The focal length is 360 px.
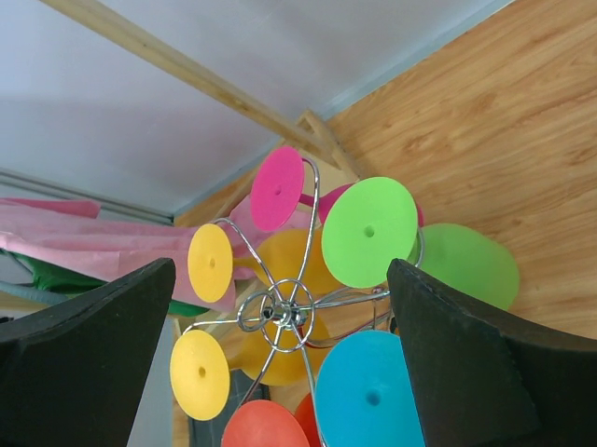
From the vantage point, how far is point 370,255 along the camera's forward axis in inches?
9.04

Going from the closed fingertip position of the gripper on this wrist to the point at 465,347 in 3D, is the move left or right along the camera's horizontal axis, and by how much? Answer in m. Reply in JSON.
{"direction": "right", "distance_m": 0.046}

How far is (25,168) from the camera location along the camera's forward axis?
33.35 inches

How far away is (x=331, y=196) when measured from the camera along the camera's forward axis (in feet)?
1.14

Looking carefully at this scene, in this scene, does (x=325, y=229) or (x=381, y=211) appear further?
(x=325, y=229)

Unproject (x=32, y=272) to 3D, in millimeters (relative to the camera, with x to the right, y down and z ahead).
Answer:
(-405, 79, 551)

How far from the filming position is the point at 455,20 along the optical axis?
61.3cm

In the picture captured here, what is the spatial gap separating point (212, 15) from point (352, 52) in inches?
9.94

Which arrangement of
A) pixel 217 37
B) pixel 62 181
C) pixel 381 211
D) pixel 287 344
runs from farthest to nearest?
1. pixel 62 181
2. pixel 217 37
3. pixel 287 344
4. pixel 381 211

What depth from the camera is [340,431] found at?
205 mm

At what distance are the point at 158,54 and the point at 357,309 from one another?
0.47m

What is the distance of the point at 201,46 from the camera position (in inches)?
24.03

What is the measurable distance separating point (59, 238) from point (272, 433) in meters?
0.39

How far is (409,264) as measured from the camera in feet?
0.44

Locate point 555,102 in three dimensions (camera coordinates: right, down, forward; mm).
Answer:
(350, -160, 484)

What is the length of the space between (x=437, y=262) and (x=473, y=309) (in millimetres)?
187

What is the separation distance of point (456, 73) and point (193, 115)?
50.5 cm

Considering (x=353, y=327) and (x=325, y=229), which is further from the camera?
(x=353, y=327)

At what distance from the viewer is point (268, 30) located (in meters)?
0.60

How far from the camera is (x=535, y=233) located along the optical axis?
1.519 feet

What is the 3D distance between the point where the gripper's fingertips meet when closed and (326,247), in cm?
11.3

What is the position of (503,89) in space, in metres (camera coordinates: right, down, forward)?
(0.308, -0.195, 0.533)

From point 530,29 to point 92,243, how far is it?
695 millimetres

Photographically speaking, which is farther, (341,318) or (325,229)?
(341,318)

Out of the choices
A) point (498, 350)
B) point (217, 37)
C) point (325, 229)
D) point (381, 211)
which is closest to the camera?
point (498, 350)

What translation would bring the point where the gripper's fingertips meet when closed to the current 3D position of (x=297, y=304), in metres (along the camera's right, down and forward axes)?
(0.008, 0.047, 0.139)

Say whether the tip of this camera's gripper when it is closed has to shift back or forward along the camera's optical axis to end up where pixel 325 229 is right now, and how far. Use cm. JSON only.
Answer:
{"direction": "forward", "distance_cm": 11.6}
